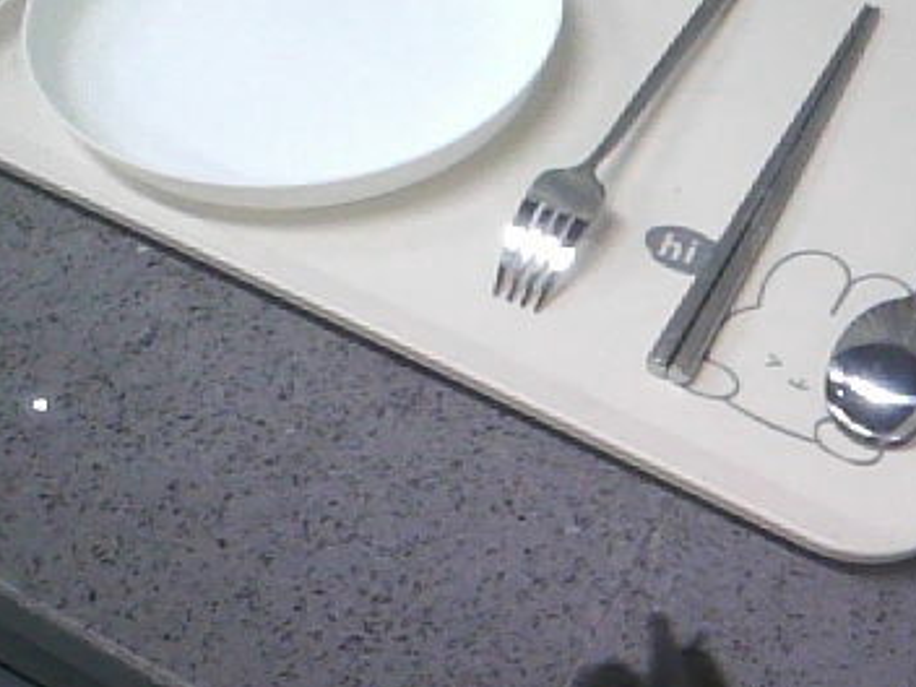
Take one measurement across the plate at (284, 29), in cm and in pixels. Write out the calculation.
True size ~ 18.2 cm
Edge pixels: (24, 27), (558, 27)
Apparent size = 558 - 24 = 534 px
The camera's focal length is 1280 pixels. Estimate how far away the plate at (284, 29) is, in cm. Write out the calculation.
Depth = focal length * true size / apparent size = 1280 * 18.2 / 534 = 43.6 cm
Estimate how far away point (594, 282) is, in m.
0.406
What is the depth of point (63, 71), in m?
0.444
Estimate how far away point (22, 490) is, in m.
0.360
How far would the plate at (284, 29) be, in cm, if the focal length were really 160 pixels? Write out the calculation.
Depth = focal length * true size / apparent size = 160 * 18.2 / 534 = 5.5 cm
